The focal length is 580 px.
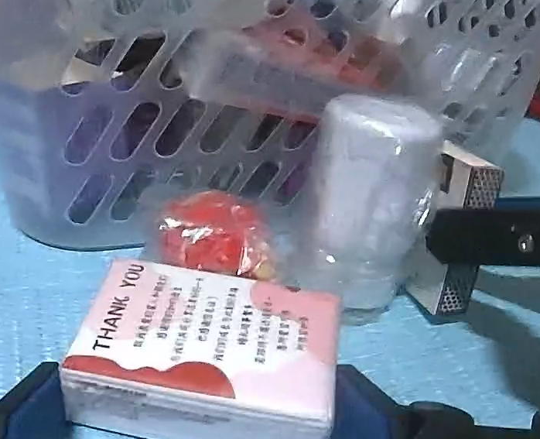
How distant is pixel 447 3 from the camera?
7.84 inches

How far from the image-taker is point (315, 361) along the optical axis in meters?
0.145

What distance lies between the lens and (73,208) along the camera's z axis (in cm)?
20.2

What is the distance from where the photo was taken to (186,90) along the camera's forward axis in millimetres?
191

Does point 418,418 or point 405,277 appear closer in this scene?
point 418,418

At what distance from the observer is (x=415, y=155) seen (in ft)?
0.571

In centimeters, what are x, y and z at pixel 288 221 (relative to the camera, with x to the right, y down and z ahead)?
(0.8, 0.1, 24.1)

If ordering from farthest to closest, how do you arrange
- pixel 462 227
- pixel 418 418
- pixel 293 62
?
pixel 293 62, pixel 462 227, pixel 418 418

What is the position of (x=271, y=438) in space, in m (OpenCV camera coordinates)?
(0.001, 0.055, 0.138)

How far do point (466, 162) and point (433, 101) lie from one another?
5.8 cm

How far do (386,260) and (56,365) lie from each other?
11.1 centimetres

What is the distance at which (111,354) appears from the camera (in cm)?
13.7

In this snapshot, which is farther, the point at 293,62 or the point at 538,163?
the point at 538,163

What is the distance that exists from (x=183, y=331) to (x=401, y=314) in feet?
0.315

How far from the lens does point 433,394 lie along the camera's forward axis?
0.177 meters

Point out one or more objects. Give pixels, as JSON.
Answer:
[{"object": "clear slotted plastic basket", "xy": [117, 128]}]

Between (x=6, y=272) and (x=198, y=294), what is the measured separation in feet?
0.287

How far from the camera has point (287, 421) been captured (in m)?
0.133
